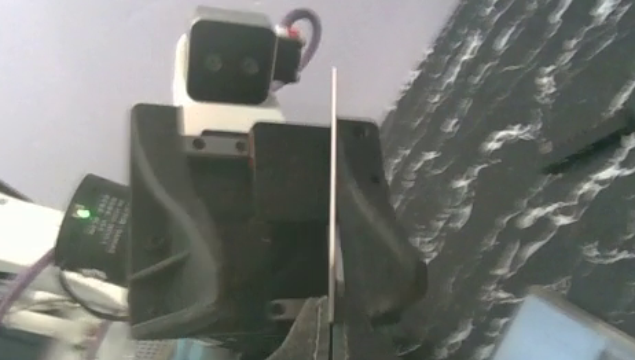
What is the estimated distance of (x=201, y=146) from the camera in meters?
0.280

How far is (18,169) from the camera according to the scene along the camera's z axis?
0.796 meters

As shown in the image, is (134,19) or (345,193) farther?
(134,19)

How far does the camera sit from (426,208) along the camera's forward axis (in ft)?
1.993

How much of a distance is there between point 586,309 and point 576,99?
7.10 inches

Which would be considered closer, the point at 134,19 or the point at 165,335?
the point at 165,335

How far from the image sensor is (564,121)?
1.563 ft

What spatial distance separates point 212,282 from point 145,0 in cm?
63.0

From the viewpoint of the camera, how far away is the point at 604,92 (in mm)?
448

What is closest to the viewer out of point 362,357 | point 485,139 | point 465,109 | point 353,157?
point 362,357

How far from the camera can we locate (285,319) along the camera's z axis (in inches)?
10.10

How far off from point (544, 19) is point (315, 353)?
1.757 ft

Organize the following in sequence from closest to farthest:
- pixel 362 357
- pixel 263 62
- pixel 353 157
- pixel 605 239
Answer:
pixel 362 357
pixel 353 157
pixel 263 62
pixel 605 239

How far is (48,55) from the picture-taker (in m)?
0.742

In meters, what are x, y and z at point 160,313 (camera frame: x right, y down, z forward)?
(-0.058, 0.050, 0.221)

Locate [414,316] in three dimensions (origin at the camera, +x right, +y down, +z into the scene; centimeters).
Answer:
(9.1, 12.8, 54.7)

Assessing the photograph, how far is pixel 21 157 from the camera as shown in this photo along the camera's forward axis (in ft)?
2.609

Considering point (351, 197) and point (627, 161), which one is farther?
point (627, 161)

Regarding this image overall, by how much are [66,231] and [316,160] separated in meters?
0.146

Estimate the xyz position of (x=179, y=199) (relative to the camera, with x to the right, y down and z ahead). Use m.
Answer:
(-0.050, 0.008, 0.218)

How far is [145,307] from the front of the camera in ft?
0.745

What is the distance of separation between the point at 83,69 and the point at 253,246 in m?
0.584

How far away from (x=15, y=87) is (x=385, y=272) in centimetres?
68.3
